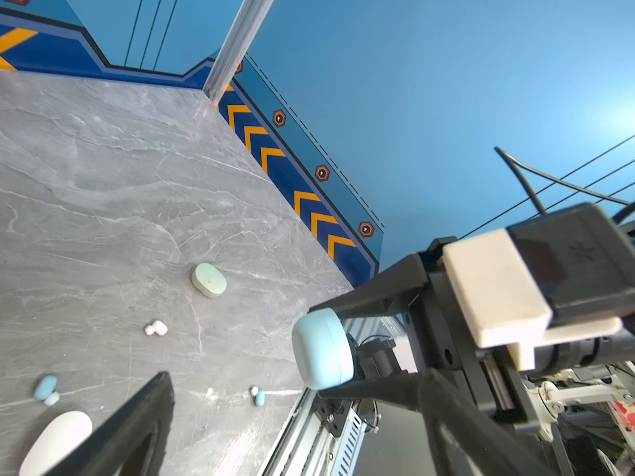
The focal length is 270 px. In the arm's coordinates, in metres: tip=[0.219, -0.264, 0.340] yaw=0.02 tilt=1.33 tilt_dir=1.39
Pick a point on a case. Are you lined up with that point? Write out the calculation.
Case: at (321, 350)
Where the gripper would land, going straight down: (97, 472)
Offset right in the image ≈ 0.037 m
Offset up in the image ≈ 0.029 m
Image right, in the arm's axes = (cos(yaw), sin(yaw)) = (cos(0.02), sin(0.02)) = (1.000, 0.020)
Image up, in the arm's axes = (-sin(yaw), cos(yaw)) = (-0.020, 1.000)
Move = offset right · image right + offset up · image up = 0.037 · (1.000, 0.020) + 0.029 · (-0.020, 1.000) = (0.036, 0.030) m
New position = tip + move = (0.219, -0.264) + (0.036, 0.030) = (0.255, -0.234) m
Length of the move = √(0.036² + 0.030²) = 0.047 m
Lined up (within 0.02 m)? 0.047 ≥ 0.02, so no
